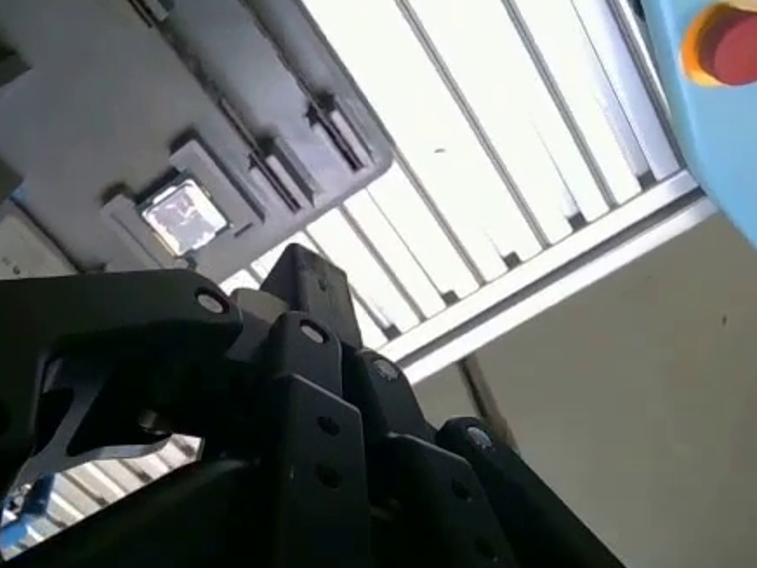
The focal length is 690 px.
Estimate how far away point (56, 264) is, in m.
0.354
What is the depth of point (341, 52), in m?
0.327
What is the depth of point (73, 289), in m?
0.097
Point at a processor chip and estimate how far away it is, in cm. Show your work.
Location: (183, 214)
Endpoints: (163, 191), (206, 244)
Size in pixels = sqrt((206 - 163)^2 + (244 - 191)^2) = 68 px
Actual size: about 3.5 cm
Depth = focal length * actual size / size in pixels = 690 * 3.5 / 68 = 35.5 cm
